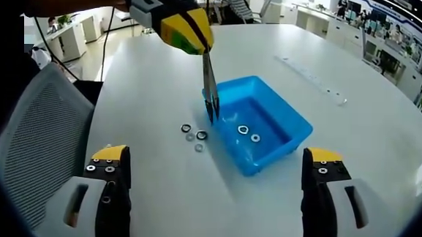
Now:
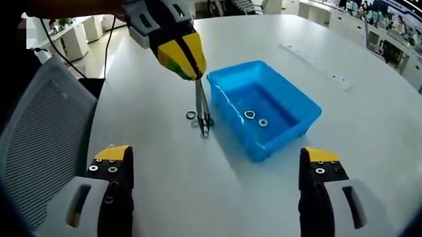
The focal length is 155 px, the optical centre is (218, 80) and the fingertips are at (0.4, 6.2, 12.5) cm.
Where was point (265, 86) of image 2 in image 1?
[259, 101]
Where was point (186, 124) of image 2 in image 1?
[181, 137]
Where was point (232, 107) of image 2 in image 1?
[227, 122]
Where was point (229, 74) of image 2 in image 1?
[225, 89]
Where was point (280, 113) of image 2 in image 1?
[273, 128]
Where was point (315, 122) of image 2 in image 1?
[306, 139]
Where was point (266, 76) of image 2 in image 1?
[261, 91]
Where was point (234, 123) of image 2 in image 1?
[227, 138]
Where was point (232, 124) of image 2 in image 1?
[226, 139]
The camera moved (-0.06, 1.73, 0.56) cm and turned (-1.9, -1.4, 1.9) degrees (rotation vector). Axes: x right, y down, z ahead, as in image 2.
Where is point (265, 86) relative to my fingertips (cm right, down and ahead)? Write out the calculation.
Same point in image 1: (259, 101)
Lens distortion: small
With the camera's turn undone = (259, 101) rotated by (1.9, 1.4, -1.9) degrees = (264, 94)
Shift in y = 94 − 86 = 8 px, too small to triangulate
Estimated depth ≈ 30.3 cm
Right of the camera ≈ 9.4 cm
Down from the camera ≈ 1.3 cm
Offset = (right, down, depth) − fingertips = (9.4, 1.3, 30.3) − (0.4, 6.2, 12.5) = (9.0, -4.9, 17.8) cm
Between the fingers? no
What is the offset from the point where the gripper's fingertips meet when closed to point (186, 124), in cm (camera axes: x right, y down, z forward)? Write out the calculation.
Same point in image 1: (181, 137)
Lens distortion: small
With the camera's turn undone = (181, 137) rotated by (1.9, 1.4, -1.9) degrees = (187, 132)
Shift in y = 132 − 124 = 8 px, too small to triangulate
Estimated depth ≈ 24.3 cm
Right of the camera ≈ -5.2 cm
Down from the camera ≈ 7.3 cm
Offset = (right, down, depth) − fingertips = (-5.2, 7.3, 24.3) − (0.4, 6.2, 12.5) = (-5.6, 1.1, 11.8) cm
Between the fingers? no
